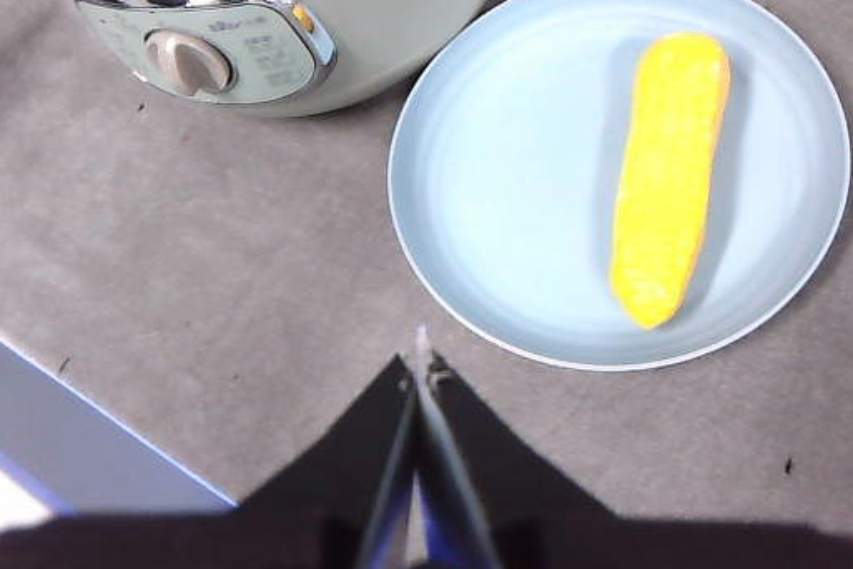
which farther the plate at pixel column 507, row 145 vs the corn at pixel column 684, row 70: The plate.
the corn at pixel column 684, row 70 measured length: 13.0 centimetres.
the corn at pixel column 684, row 70 span across: 3.5 centimetres.
measured distance the plate at pixel column 507, row 145 to the corn at pixel column 684, row 70: 9.0 centimetres.
